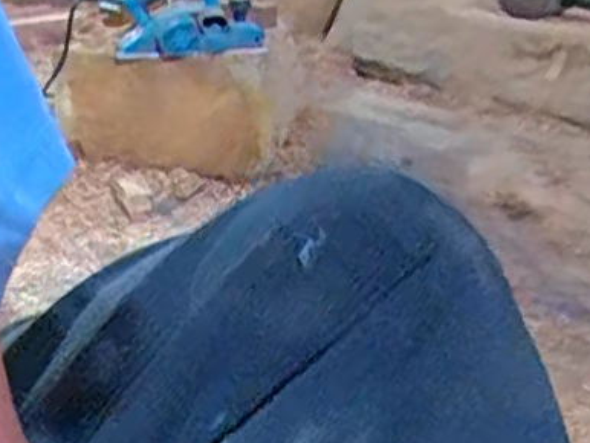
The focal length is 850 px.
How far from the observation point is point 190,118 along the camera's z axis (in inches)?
53.78

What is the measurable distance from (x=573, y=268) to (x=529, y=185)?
1.167 ft

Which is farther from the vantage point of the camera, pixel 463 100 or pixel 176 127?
pixel 463 100

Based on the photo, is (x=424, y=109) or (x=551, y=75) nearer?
(x=551, y=75)

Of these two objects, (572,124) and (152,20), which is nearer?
(152,20)

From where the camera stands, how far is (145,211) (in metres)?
1.330

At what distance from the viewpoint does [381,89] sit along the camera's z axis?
75.53 inches

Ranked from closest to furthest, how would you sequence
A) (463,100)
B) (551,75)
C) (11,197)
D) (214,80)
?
1. (11,197)
2. (214,80)
3. (551,75)
4. (463,100)

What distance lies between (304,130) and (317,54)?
0.524m

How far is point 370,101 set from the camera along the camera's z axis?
6.401ft

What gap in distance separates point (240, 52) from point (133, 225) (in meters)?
0.324

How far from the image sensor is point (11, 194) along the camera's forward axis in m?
0.248

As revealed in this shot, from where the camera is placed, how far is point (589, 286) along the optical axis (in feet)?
4.331

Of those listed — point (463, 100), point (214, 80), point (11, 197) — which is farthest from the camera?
point (463, 100)

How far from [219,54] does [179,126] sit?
13.2cm

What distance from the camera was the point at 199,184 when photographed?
4.795 ft

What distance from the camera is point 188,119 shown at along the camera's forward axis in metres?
1.366

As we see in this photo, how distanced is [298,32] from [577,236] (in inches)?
41.88

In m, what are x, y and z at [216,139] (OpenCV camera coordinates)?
(-0.129, -0.134, 1.400)

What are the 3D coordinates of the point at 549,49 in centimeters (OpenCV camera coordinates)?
(47.8, -32.4, 165.9)

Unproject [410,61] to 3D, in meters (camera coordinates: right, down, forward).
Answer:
(0.281, -0.391, 2.131)

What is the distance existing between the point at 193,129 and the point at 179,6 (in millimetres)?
216

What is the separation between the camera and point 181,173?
146.8cm
